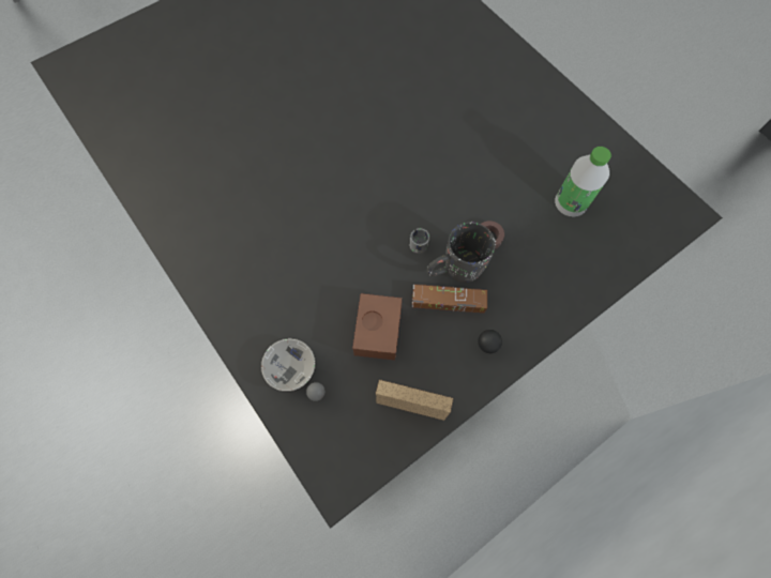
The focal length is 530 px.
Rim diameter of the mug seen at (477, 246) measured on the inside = 73 mm
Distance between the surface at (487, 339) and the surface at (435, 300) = 110 mm
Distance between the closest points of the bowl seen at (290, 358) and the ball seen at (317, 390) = 7 mm
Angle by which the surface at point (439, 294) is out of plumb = 90 deg
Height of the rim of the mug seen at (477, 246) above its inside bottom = 90 mm
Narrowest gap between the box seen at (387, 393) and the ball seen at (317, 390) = 85 mm
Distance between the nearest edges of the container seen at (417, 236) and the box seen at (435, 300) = 72 mm
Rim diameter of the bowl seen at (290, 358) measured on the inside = 82 mm
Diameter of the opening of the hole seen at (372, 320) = 34 mm
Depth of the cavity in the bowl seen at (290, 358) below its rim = 25 mm
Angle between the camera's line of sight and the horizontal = 68 deg
